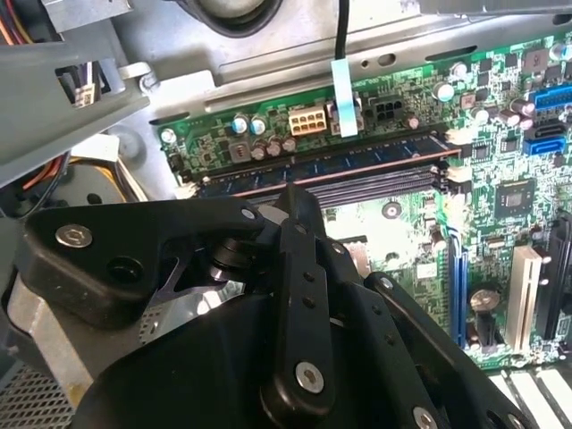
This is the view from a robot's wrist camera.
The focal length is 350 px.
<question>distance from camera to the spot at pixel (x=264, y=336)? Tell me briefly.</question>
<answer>Looks like 7.6 centimeters.</answer>
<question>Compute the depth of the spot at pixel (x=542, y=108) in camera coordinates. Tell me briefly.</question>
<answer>Depth: 18.1 centimeters.</answer>
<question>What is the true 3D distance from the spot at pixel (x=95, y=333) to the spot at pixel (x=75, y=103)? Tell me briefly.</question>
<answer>About 14.3 centimeters apart.</answer>
